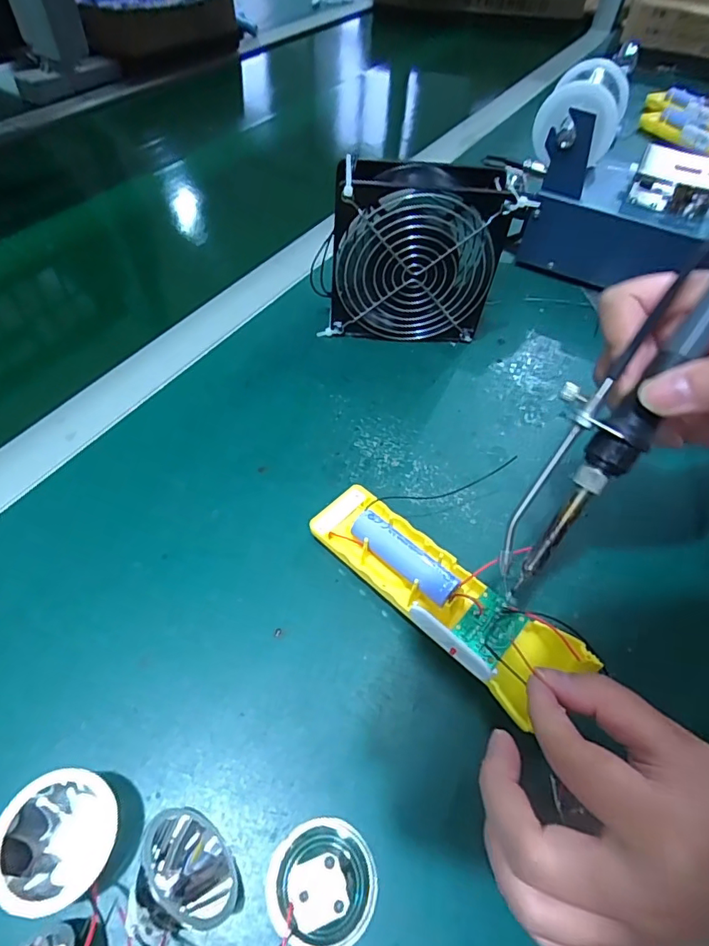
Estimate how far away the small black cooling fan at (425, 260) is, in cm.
38.3
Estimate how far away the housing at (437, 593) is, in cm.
27.0
